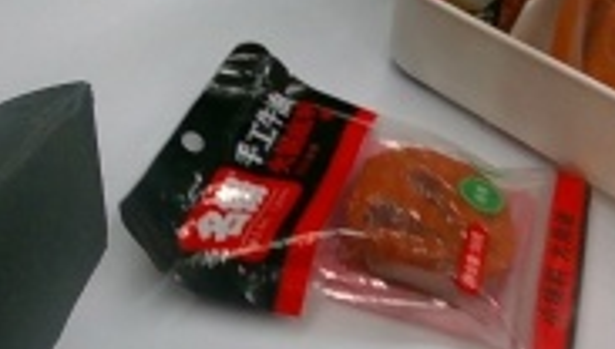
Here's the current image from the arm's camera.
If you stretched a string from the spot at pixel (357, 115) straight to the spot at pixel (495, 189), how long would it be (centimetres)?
6.8 cm

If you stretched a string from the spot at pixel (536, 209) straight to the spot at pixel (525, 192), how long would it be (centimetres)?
1.0 cm

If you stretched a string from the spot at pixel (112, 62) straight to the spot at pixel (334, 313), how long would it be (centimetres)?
15.5 cm

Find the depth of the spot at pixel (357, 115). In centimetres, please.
30.1 cm

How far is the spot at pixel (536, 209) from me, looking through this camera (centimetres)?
27.1 cm

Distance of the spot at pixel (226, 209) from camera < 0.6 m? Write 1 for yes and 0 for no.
1

